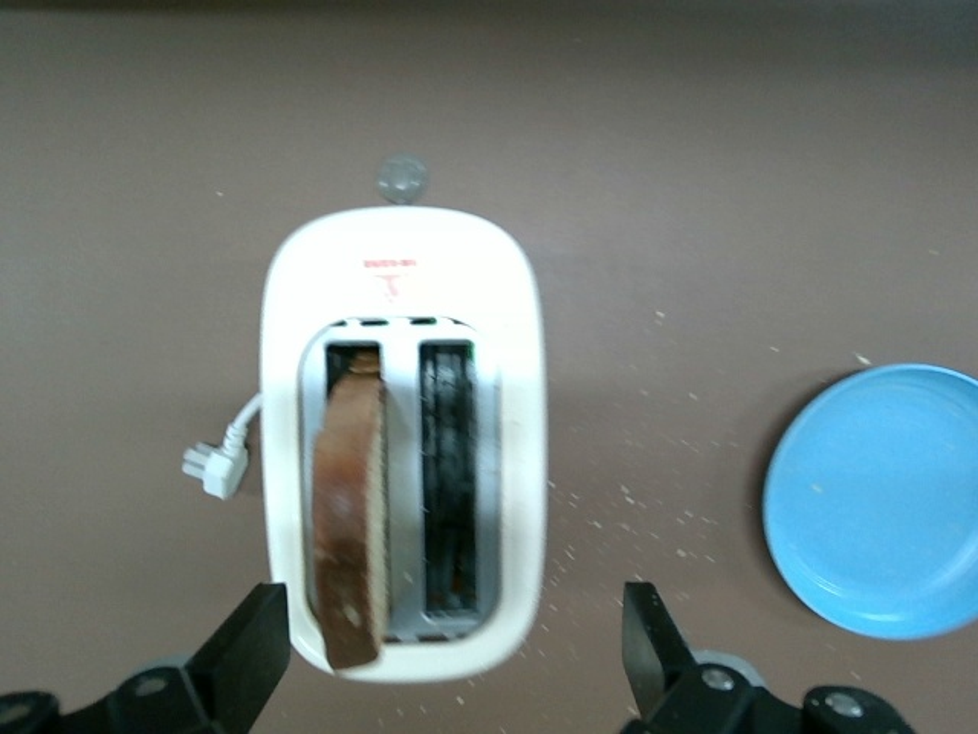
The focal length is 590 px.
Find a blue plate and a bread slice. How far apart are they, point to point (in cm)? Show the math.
Blue plate: at (871, 493), depth ≈ 43.3 cm
Bread slice: at (347, 459), depth ≈ 20.2 cm
Offset across the image ≈ 33.4 cm
Depth offset = 43.3 - 20.2 = 23.1 cm
Distance = √(offset across the image² + depth offset²) = √(33.4² + 23.1²) = 40.6 cm
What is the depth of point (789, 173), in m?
0.420
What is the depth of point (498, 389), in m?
0.263
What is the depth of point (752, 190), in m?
0.420
